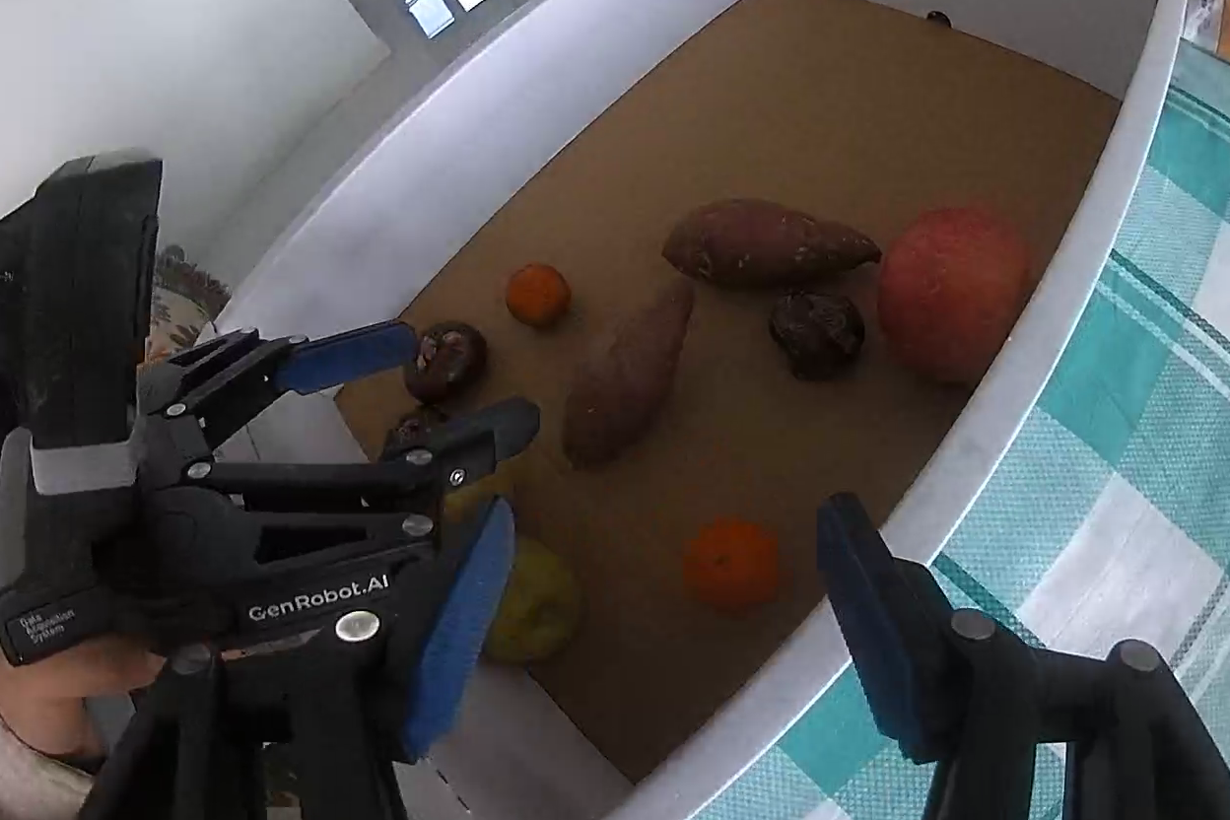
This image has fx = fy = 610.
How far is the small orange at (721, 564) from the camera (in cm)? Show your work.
Real size ≈ 3.5 cm
Opposite edges: (683, 564), (779, 564)
Size in pixels = 779 - 683 = 96 px
Depth = focal length × real size / size in pixels = 610 × 3.5 / 96 = 22.2 cm
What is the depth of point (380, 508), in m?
0.135
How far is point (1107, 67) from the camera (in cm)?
25.7
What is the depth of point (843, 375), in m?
0.250
